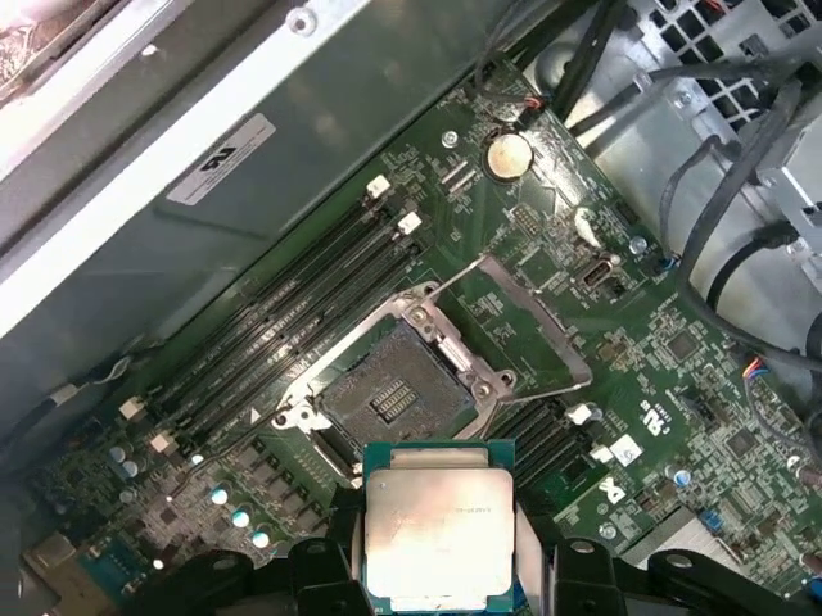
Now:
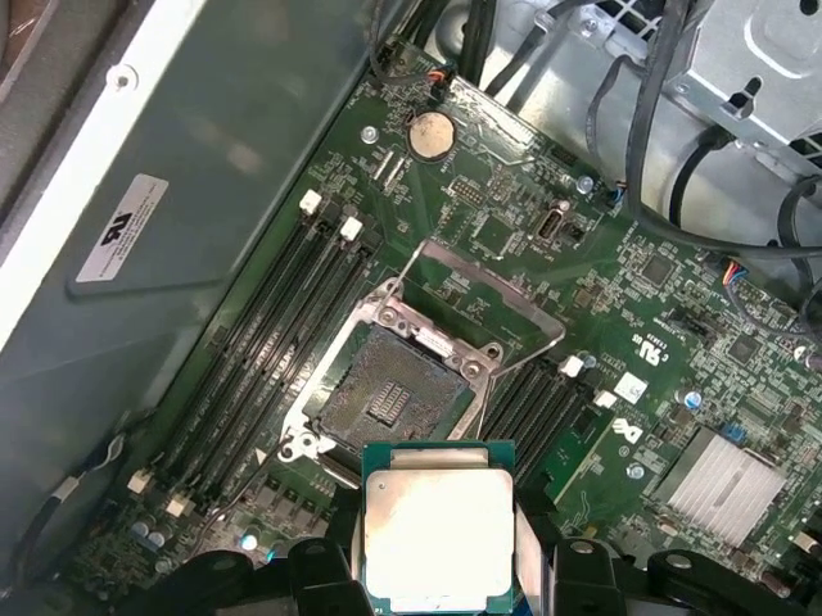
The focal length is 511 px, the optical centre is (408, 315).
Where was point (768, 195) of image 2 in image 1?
[803, 305]
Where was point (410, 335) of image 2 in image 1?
[433, 340]
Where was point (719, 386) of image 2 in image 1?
[709, 472]
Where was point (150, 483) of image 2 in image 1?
[142, 412]
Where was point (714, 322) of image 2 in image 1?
[722, 410]
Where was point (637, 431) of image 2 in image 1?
[620, 493]
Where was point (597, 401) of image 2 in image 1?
[594, 453]
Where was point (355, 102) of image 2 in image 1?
[445, 104]
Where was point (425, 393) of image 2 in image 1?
[431, 400]
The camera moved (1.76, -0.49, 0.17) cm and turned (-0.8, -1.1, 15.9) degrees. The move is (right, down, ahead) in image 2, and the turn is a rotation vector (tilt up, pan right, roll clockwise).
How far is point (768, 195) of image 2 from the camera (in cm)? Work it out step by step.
Match in image 1: (803, 305)
Lens distortion: small
Without the rotation = (803, 305) rotated by (0.8, 1.1, -15.9) degrees = (800, 187)
Disparity in x = 800 − 768 = 32 px
Pixels from centre = 800 − 408 = 392 px
Depth = (focal length × move right − pixels from centre × move ahead) ÷ disparity = (511 × 1.76 − 392 × 0.17) ÷ 32 = (899.36 − 66.64) ÷ 32 = 832.72 ÷ 32 = 26.0 cm
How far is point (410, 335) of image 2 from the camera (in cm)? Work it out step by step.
Match in image 1: (433, 340)
Lens distortion: small
Without the rotation = (433, 340) rotated by (0.8, 1.1, -15.9) degrees = (448, 324)
Disparity in x = 448 − 410 = 38 px
Pixels from centre = 448 − 408 = 40 px
Depth = (focal length × move right − pixels from centre × move ahead) ÷ disparity = (511 × 1.76 − 40 × 0.17) ÷ 38 = (899.36 − 6.8) ÷ 38 = 892.56 ÷ 38 = 23.5 cm
